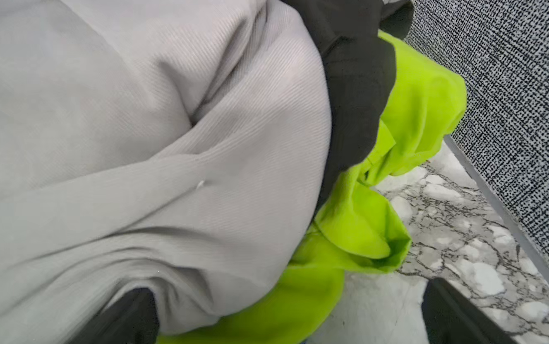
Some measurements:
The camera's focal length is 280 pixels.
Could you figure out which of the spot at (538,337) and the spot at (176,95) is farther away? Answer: spot at (538,337)
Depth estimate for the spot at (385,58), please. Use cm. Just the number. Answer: 10.7
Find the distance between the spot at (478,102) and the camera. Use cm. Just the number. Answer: 31.4
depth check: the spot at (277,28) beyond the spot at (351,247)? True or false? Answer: false
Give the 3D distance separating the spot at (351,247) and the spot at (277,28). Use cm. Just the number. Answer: 10.1
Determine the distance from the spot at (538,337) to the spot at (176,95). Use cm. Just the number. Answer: 24.9
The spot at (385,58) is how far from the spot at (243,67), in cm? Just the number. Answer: 5.8
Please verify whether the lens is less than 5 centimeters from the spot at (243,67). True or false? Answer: false
